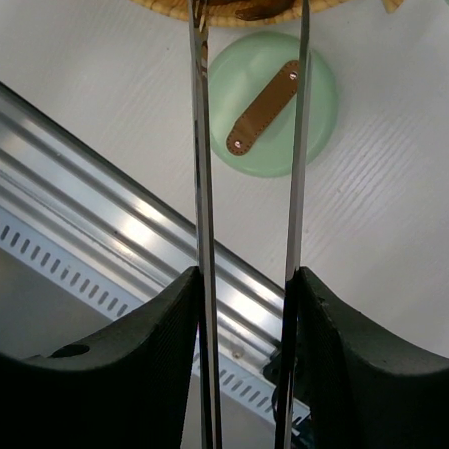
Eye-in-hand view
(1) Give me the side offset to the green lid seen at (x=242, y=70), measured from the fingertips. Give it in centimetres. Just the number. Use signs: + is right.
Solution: -0.6
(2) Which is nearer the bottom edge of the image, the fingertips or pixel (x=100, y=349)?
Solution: pixel (x=100, y=349)
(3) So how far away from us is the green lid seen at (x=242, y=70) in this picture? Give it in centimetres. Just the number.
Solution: 28.4
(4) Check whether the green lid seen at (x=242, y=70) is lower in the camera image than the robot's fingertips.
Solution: no
